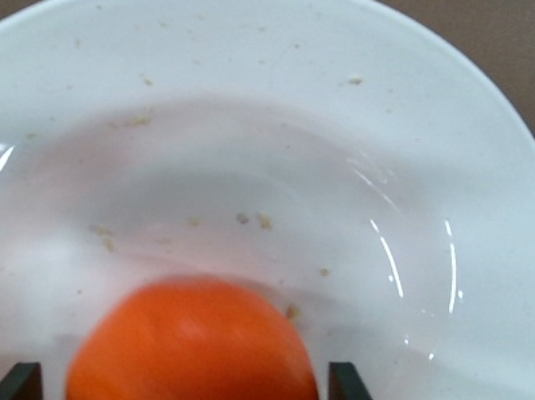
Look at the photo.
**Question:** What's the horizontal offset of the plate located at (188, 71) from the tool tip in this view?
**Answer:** Right: 0.002m.

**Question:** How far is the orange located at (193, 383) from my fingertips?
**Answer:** 0.036m.

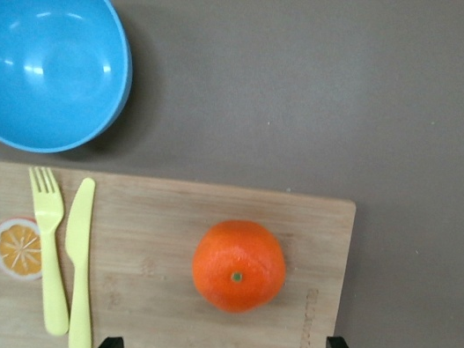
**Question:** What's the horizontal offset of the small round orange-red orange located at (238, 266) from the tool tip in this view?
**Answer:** Right: 0.003m.

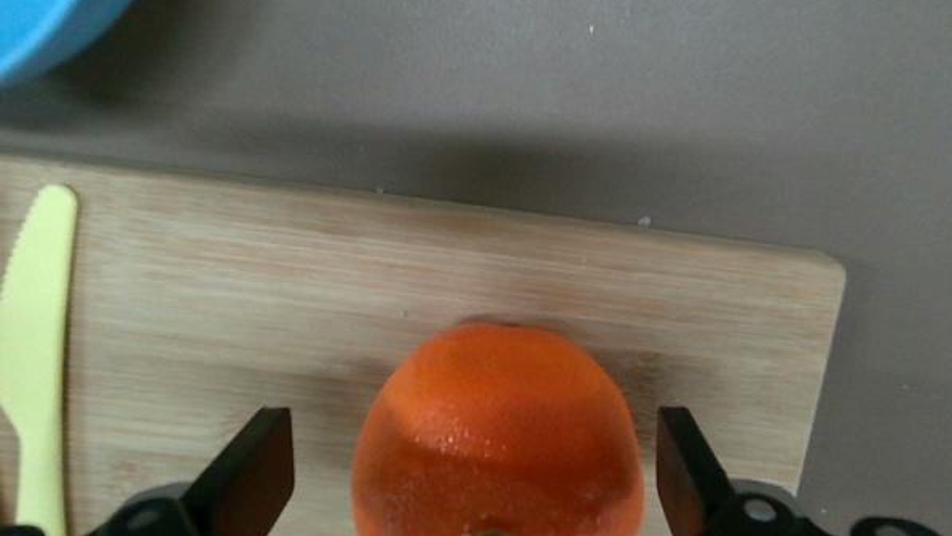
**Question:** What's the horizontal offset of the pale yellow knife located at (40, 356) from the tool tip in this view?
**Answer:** Left: 0.135m.

